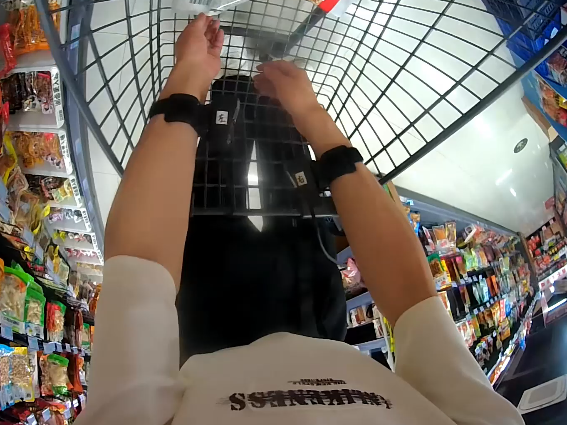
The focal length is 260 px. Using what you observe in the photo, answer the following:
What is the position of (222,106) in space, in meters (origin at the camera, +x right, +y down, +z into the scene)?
(-0.120, -0.210, 0.468)

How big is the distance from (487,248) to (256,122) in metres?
3.645

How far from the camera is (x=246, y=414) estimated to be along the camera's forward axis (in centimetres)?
13.3

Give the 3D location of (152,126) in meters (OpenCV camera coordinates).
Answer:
(-0.140, -0.094, 0.238)

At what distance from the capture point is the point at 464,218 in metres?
2.183

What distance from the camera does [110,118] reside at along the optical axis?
1.964ft

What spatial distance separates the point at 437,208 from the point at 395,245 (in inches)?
82.90

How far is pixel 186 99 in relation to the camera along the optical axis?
254 mm

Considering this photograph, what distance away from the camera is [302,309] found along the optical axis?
487 mm

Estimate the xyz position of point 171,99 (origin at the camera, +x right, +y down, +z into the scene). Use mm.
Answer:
(-125, -127, 246)

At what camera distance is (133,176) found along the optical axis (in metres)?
0.212

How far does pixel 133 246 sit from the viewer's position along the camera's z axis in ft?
0.631

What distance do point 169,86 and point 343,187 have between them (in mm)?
249

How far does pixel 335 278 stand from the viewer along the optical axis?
52.0 cm

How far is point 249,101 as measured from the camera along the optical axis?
50.2 centimetres
